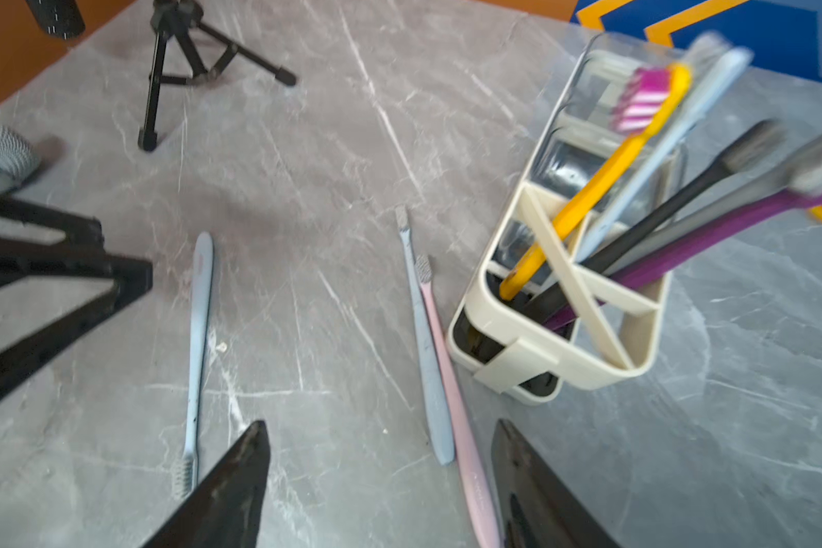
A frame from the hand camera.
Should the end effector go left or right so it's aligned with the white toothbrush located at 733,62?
right
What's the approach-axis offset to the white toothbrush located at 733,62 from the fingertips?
66mm
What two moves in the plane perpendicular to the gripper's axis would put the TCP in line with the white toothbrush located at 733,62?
116mm to the right, 86mm up
